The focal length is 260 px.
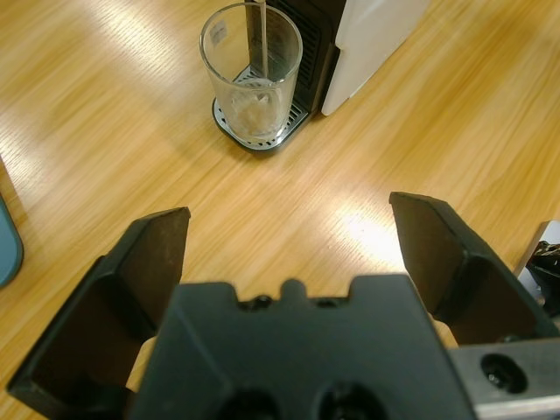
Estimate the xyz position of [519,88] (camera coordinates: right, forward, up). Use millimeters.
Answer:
(308, 334, 182)

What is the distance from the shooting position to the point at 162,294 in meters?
0.096

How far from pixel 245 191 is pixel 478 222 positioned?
26.4 cm

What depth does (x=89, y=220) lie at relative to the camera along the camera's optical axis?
25.8 cm

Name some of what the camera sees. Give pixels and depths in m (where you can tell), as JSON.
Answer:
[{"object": "clear glass tumbler", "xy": [251, 73]}, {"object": "coffee", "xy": [255, 115], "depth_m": 0.216}]

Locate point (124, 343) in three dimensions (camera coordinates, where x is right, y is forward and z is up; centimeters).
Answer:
(-5.1, 8.1, -3.7)

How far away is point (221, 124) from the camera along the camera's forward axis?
0.857 ft

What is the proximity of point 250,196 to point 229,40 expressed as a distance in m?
0.137

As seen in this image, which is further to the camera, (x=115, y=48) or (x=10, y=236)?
(x=115, y=48)

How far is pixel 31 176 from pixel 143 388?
33.2 cm

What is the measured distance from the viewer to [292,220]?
0.276m

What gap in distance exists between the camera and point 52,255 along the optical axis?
24.9 cm

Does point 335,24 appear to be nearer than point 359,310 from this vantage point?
No

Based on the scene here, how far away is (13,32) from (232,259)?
0.383 metres

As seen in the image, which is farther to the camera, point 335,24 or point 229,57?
point 229,57

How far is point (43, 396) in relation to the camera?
52 mm

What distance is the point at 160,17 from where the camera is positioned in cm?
30.7

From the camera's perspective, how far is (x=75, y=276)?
9.73 inches
